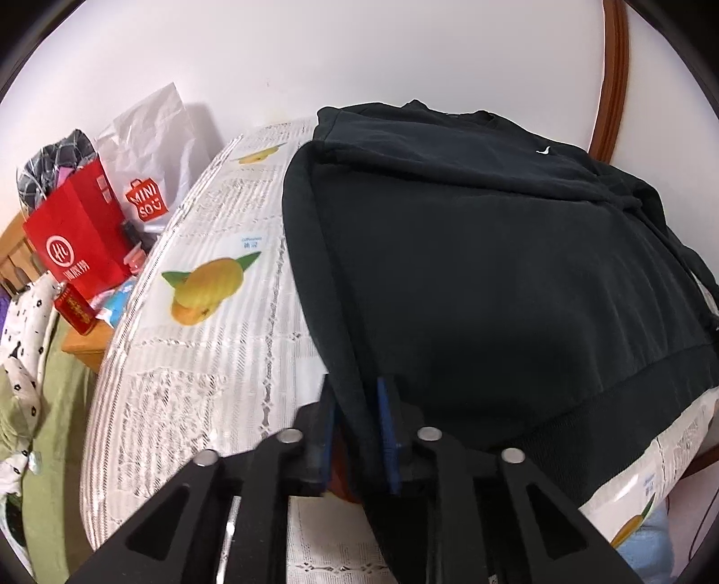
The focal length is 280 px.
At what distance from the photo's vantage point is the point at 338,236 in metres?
0.177

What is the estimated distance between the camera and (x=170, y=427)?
11.1cm

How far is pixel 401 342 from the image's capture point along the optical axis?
0.429ft

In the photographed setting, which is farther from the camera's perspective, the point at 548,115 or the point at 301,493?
the point at 548,115

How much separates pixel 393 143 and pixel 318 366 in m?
0.239

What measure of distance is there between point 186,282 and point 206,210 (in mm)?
110

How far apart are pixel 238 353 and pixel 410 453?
106 millimetres

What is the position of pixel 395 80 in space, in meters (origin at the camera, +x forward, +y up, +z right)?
(0.401, 0.453, 0.080)

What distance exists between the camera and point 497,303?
5.49 inches

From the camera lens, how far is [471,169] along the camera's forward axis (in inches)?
9.12

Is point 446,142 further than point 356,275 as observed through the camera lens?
Yes

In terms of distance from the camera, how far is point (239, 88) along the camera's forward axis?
375 millimetres

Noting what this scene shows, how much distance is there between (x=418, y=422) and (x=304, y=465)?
0.038 m

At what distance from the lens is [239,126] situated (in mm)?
439

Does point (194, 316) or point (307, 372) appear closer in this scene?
point (307, 372)

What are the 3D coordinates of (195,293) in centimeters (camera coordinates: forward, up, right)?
(16.9, 1.2, -11.0)

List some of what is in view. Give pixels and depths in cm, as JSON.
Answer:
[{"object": "black sweatshirt", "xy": [494, 269], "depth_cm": 15.5}, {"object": "tablecloth", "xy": [202, 359], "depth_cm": 13.7}]

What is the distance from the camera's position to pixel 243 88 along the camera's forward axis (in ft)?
1.238
